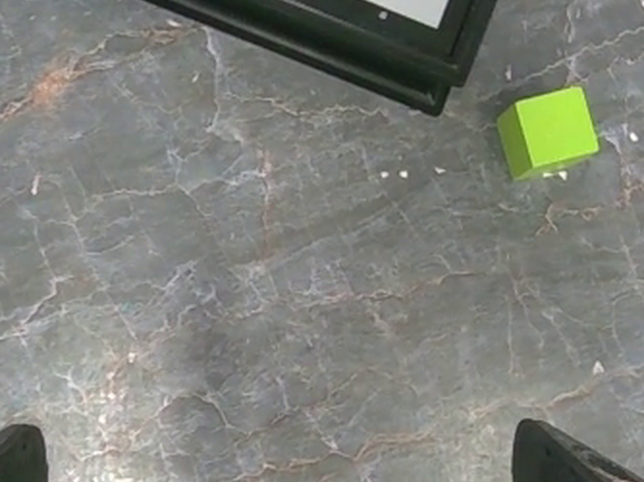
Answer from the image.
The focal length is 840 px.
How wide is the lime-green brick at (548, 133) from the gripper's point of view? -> 30 millimeters.
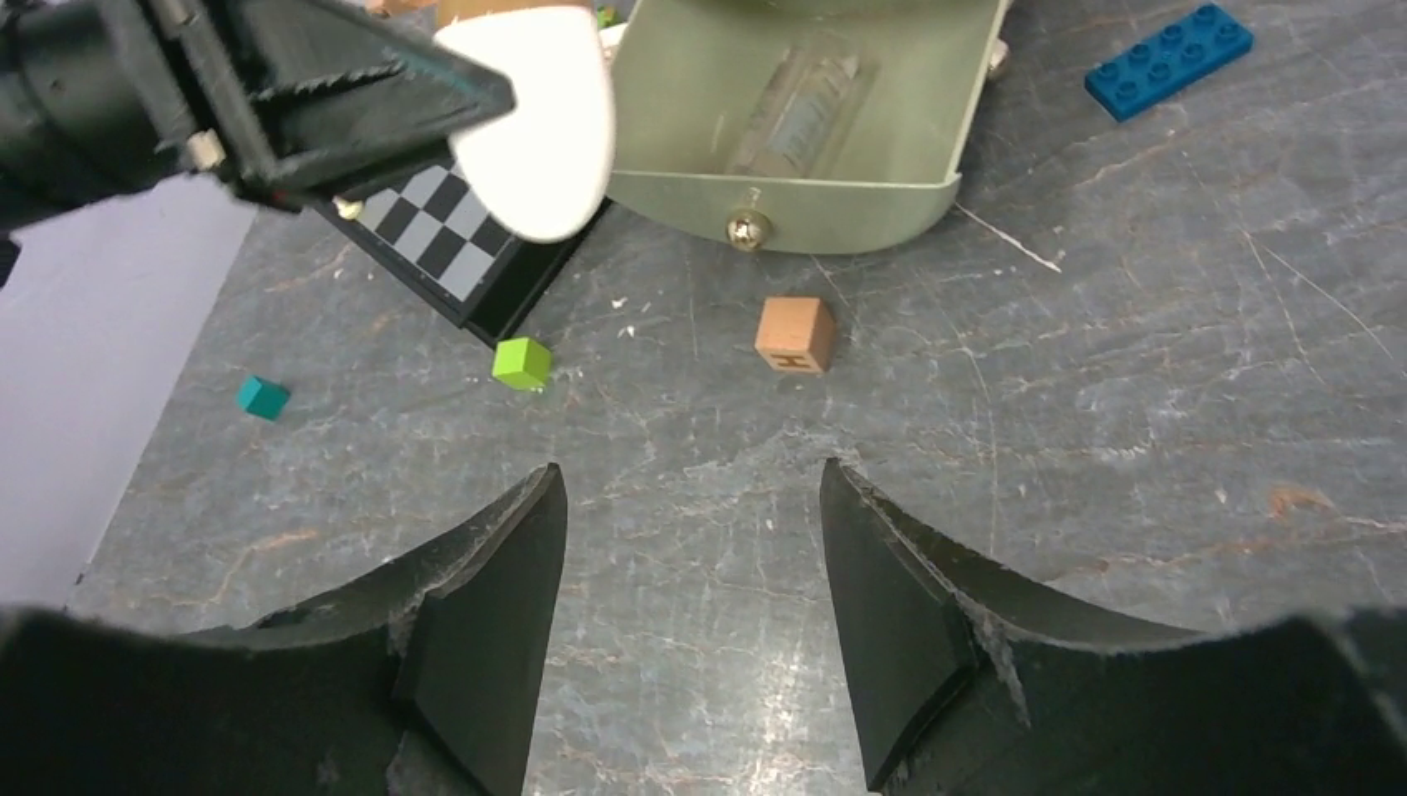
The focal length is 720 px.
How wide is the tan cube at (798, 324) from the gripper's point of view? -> 41 millimeters.
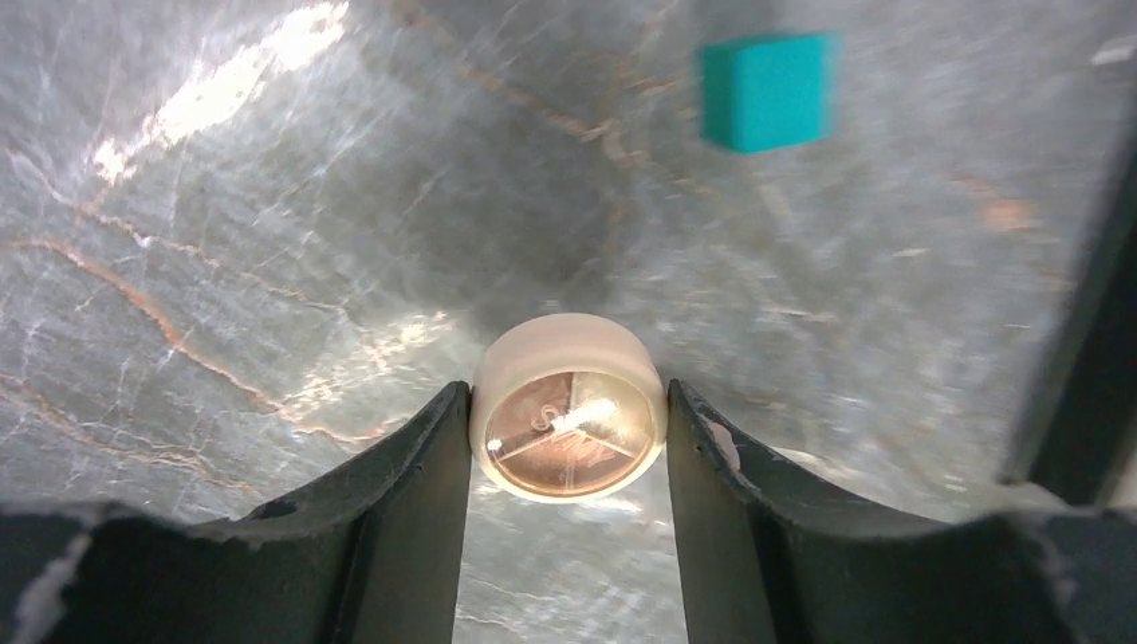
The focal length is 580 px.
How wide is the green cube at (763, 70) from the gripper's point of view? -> 31 millimeters.
